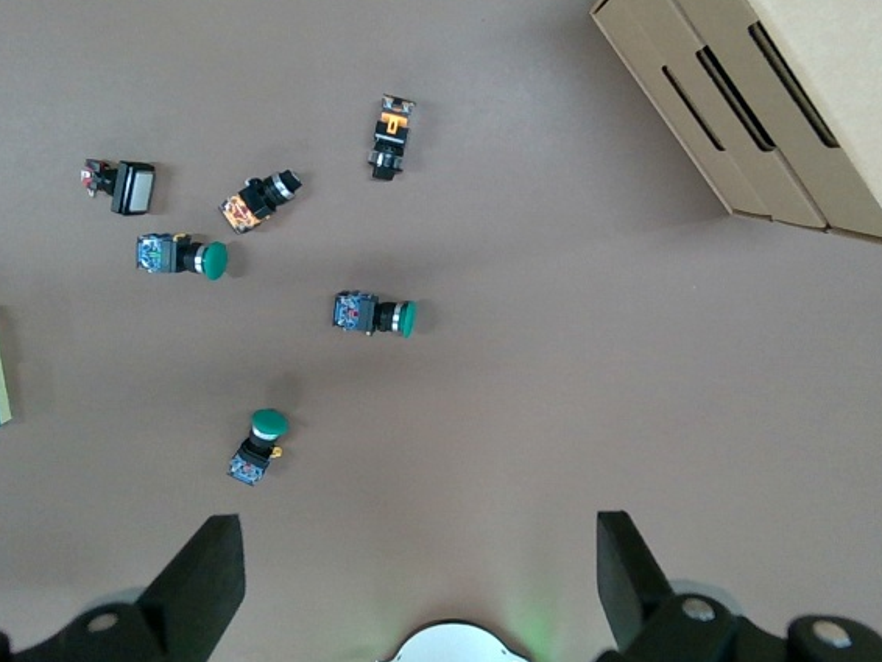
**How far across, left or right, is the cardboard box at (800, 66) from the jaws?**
20.2 centimetres to the right

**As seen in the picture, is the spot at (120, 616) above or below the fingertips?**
below

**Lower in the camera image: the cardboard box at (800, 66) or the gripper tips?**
the gripper tips

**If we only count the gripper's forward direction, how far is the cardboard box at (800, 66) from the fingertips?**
18.9 centimetres

